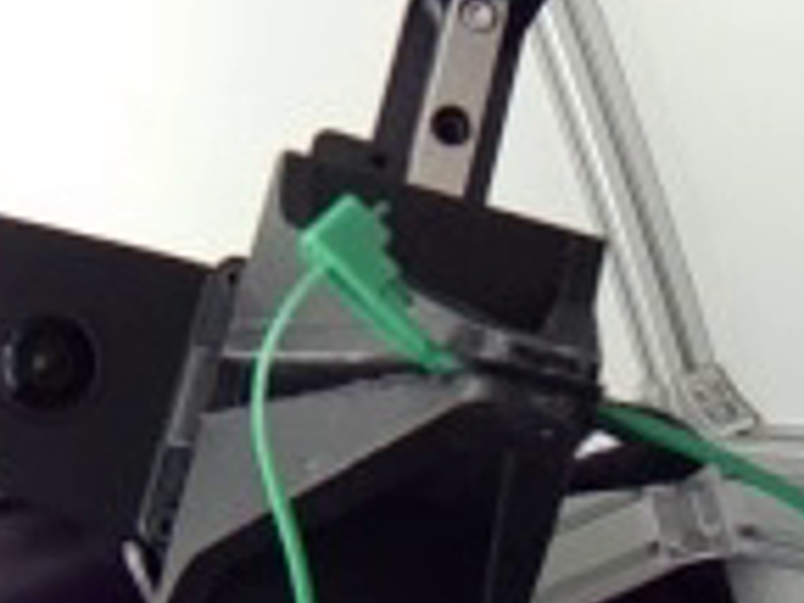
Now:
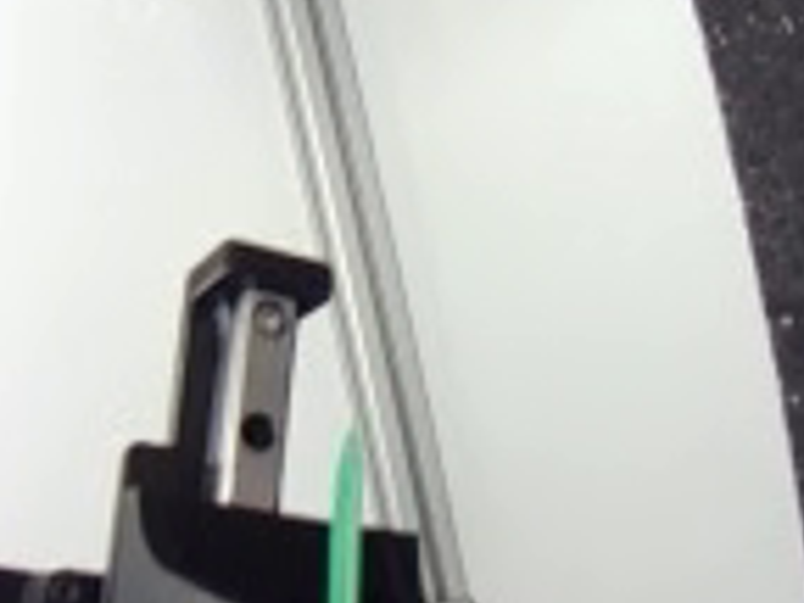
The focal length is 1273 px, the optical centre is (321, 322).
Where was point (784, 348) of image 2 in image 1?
out of view
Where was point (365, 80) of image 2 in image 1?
out of view
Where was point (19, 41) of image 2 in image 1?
out of view
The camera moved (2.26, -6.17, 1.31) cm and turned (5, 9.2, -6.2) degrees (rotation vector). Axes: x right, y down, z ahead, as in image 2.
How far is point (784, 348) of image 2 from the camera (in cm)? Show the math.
In image 1: out of view, so can't triangulate
Depth by eye ≈ 49.8 cm
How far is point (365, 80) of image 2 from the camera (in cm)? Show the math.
In image 1: out of view, so can't triangulate
Depth by eye ≈ 82.2 cm
